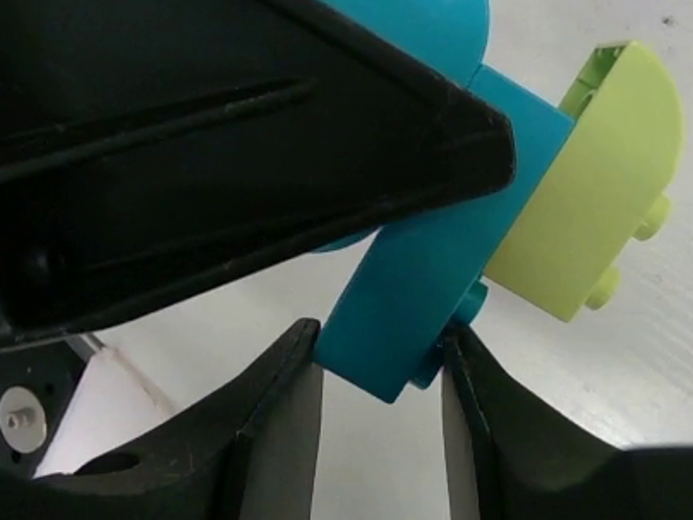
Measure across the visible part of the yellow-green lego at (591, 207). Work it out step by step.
Physical size ≈ 4.6 cm
Endpoints: (545, 310), (659, 60)
Size in the image = √((659 − 545)² + (310 − 60)²) = 275 px
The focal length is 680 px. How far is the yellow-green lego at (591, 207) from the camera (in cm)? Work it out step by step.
Depth = focal length × physical size / size in the image = 680 × 4.6 / 275 = 11.4 cm
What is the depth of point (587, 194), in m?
0.11
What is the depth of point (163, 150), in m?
0.10
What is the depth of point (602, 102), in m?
0.11
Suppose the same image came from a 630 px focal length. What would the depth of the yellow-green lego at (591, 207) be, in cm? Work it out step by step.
Depth = focal length × physical size / size in the image = 630 × 4.6 / 275 = 10.5 cm
